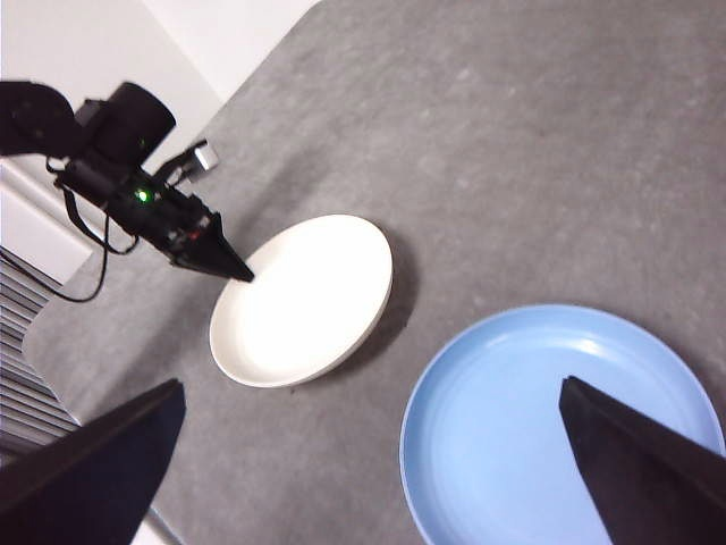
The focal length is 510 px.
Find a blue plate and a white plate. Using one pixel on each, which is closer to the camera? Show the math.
Blue plate: at (490, 474), depth ~ 35.1 cm
White plate: at (284, 328), depth ~ 49.9 cm
Compare the depths: 35.1 < 49.9
Closer to the camera: blue plate
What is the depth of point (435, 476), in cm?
36.0
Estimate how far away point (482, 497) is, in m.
0.345
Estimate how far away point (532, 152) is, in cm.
50.6
